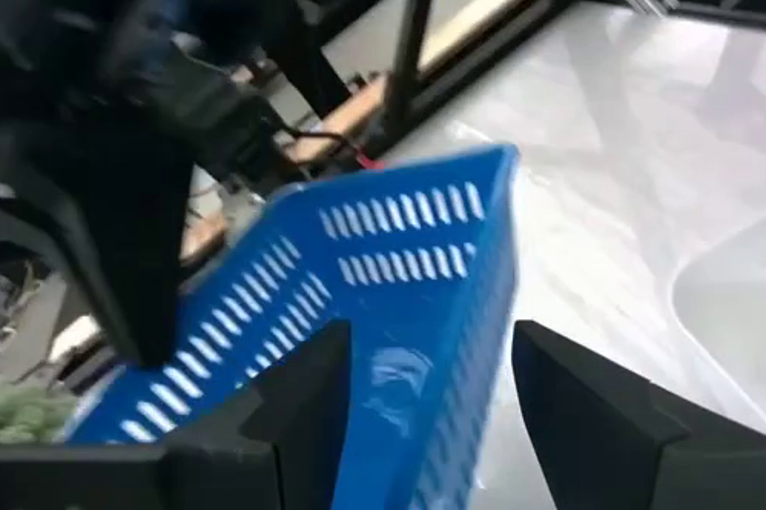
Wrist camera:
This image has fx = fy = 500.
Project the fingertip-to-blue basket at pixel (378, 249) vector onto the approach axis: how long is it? Close to 0.105 metres.
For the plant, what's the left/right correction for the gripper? Something like 0.287 metres to the left.
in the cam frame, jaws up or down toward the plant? Down.
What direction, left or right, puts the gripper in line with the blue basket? Left.
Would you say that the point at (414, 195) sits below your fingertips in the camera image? No.
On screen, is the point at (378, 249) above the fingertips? Yes.
